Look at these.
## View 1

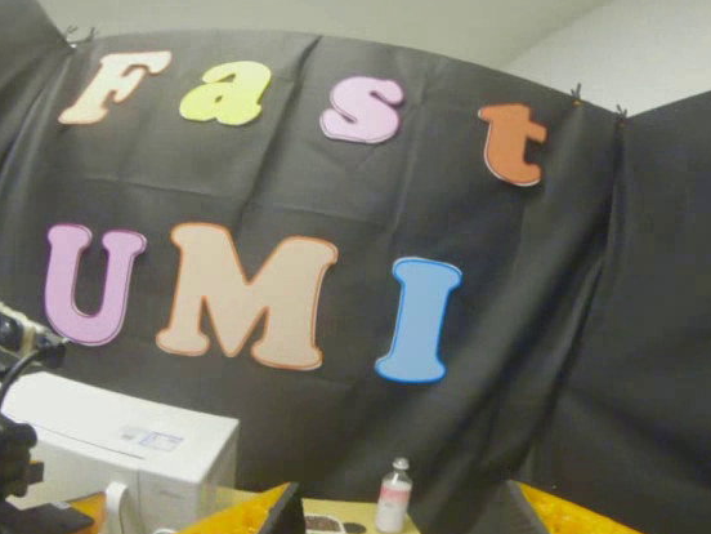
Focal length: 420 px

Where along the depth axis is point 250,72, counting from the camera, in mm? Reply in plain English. Point 250,72 sits 953mm from the camera.
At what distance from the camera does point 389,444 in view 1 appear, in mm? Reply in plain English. The range from the camera to point 389,444 in view 1 is 837mm.
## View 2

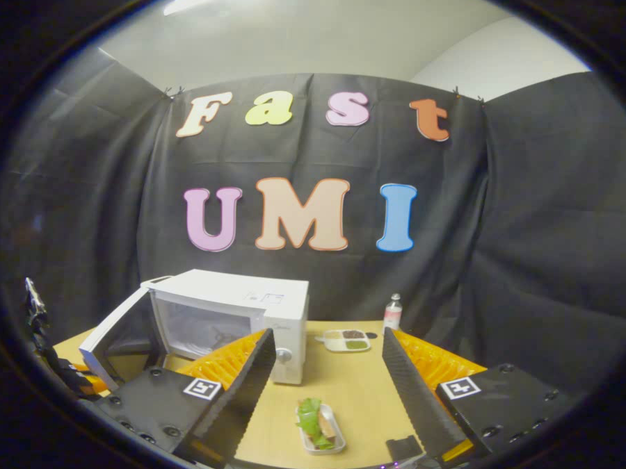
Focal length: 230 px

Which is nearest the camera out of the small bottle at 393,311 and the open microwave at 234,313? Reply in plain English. When the small bottle at 393,311 and the open microwave at 234,313 are compared by distance to the camera, the closer is the open microwave.
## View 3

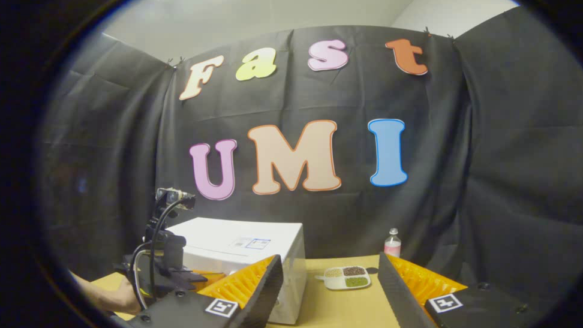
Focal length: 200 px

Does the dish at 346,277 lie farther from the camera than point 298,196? no
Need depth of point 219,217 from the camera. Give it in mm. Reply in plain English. The z-distance from the camera to point 219,217 is 839mm.
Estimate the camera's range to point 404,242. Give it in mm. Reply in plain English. The z-distance from the camera to point 404,242 is 649mm.
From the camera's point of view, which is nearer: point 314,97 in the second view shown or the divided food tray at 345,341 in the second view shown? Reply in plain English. Of point 314,97 in the second view shown and the divided food tray at 345,341 in the second view shown, the shallower in depth is the divided food tray at 345,341 in the second view shown.
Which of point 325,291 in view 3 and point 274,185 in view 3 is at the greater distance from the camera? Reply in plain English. Of the two, point 325,291 in view 3 and point 274,185 in view 3, the farther is point 274,185 in view 3.
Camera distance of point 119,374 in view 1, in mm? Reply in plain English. Point 119,374 in view 1 has a depth from the camera of 799mm.
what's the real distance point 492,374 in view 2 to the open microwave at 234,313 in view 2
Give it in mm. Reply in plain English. Straight-line distance, point 492,374 in view 2 to the open microwave at 234,313 in view 2: 495mm.
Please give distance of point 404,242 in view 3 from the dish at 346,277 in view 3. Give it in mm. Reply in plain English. A string stretched from point 404,242 in view 3 to the dish at 346,277 in view 3 would measure 328mm.
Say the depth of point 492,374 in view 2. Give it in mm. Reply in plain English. The depth of point 492,374 in view 2 is 53mm.
